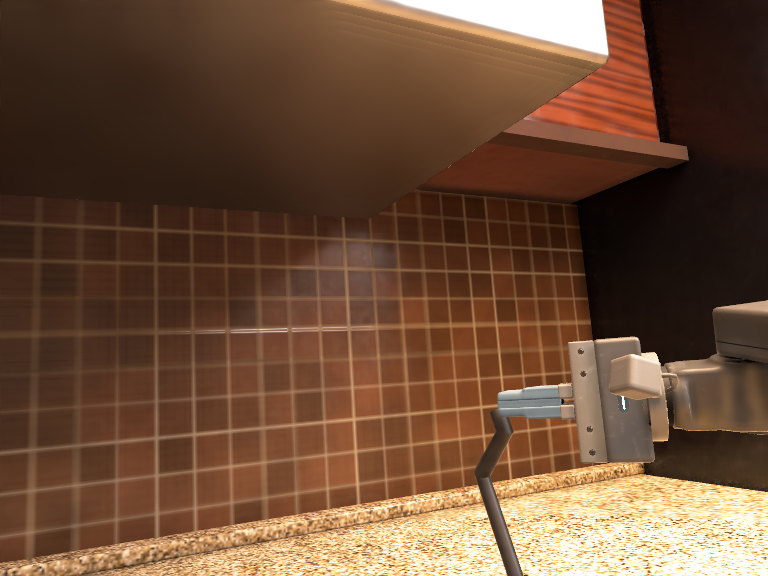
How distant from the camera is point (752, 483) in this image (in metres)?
1.09

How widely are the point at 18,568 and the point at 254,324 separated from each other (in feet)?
1.64

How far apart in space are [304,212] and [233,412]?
1.248 ft

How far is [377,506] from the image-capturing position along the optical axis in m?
1.03

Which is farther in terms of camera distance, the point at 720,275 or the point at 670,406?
the point at 720,275

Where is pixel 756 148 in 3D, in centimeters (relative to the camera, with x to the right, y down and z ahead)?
(69.0, -25.9, 109.2)

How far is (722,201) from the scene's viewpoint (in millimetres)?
1151

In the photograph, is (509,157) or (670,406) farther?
(509,157)

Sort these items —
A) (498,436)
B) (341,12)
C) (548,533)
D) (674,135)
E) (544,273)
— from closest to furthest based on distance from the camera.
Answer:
(341,12), (498,436), (548,533), (674,135), (544,273)

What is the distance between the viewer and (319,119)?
2.270ft

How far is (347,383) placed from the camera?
1155 millimetres

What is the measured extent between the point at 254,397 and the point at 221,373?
7.4 cm

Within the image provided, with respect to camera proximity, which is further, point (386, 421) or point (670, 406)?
point (386, 421)

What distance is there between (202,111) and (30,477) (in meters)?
0.65

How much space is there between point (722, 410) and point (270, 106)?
1.716ft

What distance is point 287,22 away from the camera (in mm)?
503

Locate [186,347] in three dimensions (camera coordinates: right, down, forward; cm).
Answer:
(-34.7, 10.5, 103.7)

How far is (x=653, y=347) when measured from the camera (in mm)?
1291

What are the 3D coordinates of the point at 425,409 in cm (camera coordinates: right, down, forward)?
(8.6, 25.1, 122.0)

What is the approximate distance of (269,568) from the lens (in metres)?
0.80

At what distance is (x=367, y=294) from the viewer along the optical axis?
1.21 metres

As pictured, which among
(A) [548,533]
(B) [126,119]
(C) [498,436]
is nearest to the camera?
(C) [498,436]

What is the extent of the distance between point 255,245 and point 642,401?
0.82 m
